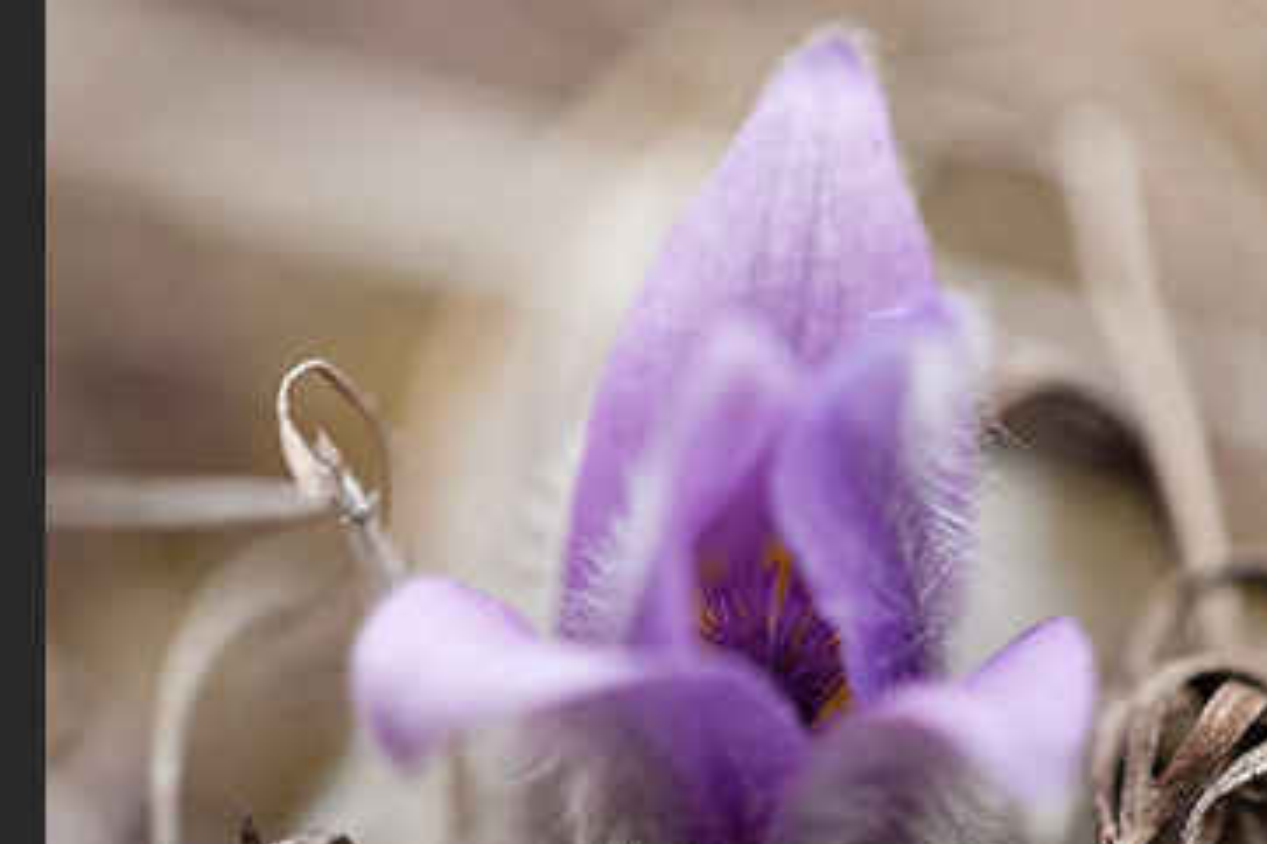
width across the curled dried leaf near (334, 467) - 0.5 cm
viewer distance to the purple flower - 15.9 cm
